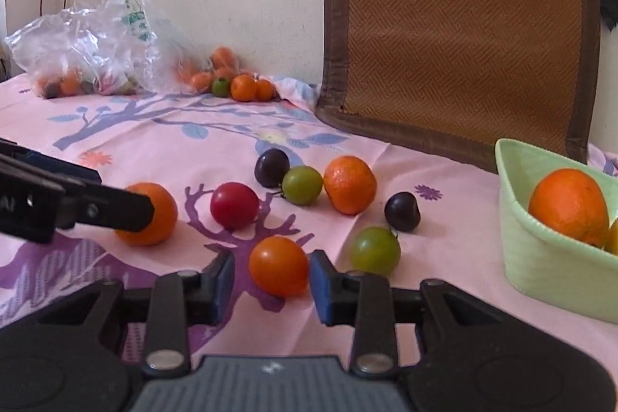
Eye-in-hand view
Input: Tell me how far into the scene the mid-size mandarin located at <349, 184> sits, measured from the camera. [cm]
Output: 22.7 cm
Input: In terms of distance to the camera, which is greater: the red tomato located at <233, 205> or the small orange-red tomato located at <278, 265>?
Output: the red tomato
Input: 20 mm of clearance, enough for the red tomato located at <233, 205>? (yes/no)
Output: no
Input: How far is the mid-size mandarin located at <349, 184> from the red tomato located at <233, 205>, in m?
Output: 0.076 m
